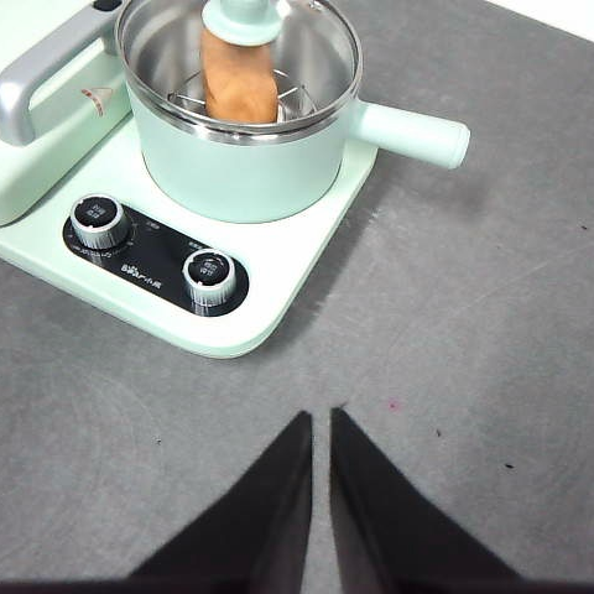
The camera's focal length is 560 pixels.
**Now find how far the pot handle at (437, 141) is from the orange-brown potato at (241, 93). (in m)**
0.135 meters

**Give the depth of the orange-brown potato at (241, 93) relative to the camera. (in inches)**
14.4 inches

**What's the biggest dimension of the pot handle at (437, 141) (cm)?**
8.0 centimeters

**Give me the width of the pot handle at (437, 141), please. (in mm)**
29 millimeters

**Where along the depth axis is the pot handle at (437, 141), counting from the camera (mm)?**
383 millimeters

